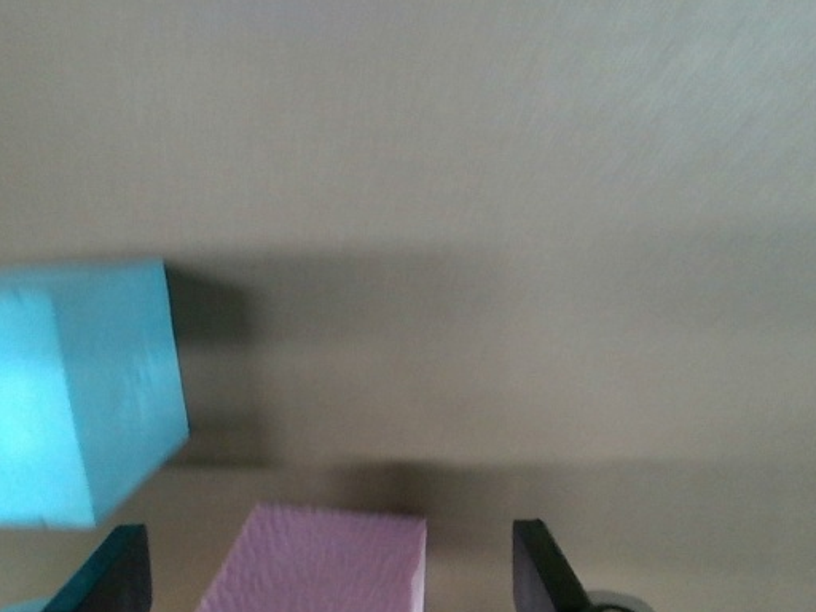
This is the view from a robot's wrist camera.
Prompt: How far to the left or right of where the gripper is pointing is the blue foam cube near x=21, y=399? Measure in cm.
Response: Should be 7.7 centimeters left.

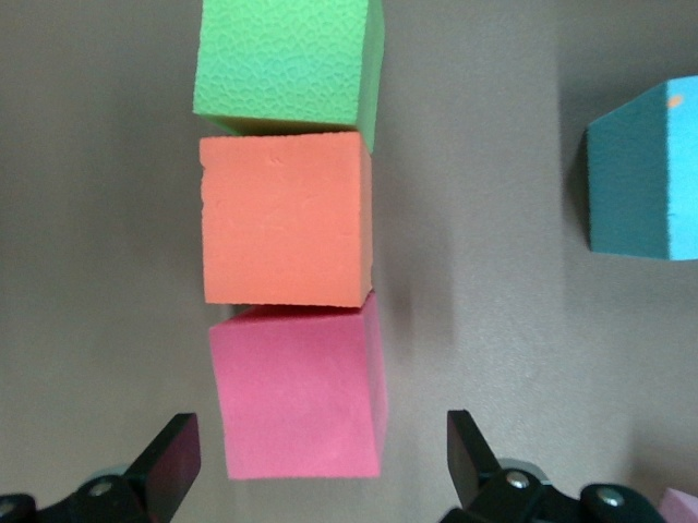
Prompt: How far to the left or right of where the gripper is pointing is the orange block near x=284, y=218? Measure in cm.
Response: Should be 1.3 centimeters left.

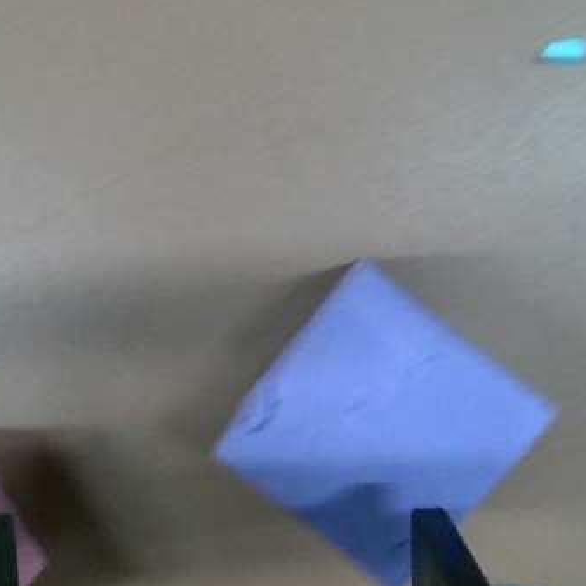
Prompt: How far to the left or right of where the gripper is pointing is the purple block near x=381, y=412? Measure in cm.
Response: Should be 4.1 centimeters right.

